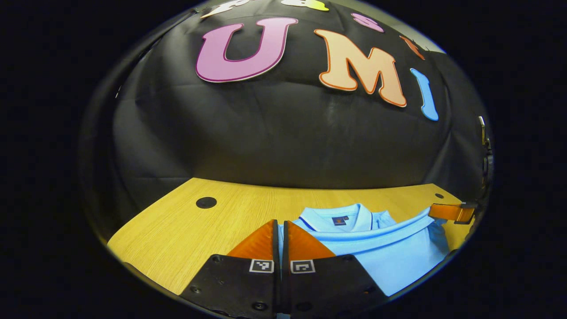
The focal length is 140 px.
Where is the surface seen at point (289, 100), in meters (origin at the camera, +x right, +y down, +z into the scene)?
(0.016, -0.179, 0.324)

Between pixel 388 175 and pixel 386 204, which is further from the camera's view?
pixel 388 175

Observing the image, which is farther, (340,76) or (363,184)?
(363,184)

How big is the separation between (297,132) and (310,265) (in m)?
0.331

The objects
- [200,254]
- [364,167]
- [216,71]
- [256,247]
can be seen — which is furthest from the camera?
[364,167]

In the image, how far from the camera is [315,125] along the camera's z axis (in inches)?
13.63

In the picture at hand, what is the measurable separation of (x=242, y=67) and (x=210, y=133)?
227 mm

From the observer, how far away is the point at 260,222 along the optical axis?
0.251 meters

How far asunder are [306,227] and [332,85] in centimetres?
38.8

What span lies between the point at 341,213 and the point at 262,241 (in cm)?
24.1

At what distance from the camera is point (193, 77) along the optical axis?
280 millimetres

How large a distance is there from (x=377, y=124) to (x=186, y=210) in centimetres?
56.3

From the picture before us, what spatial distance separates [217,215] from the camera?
0.253 metres

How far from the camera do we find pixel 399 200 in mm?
326

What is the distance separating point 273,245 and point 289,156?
0.976ft

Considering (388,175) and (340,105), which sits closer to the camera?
(340,105)

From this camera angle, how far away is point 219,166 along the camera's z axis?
383mm

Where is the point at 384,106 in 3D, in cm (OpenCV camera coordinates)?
(31.5, -19.9, 32.2)

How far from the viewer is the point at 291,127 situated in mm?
348

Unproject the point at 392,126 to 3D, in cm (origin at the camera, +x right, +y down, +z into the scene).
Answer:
(35.4, -13.6, 34.2)

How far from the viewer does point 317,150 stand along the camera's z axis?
0.369 metres

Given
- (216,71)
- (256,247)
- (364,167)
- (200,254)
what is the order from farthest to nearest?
(364,167) > (216,71) > (200,254) > (256,247)

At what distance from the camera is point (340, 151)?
371 mm
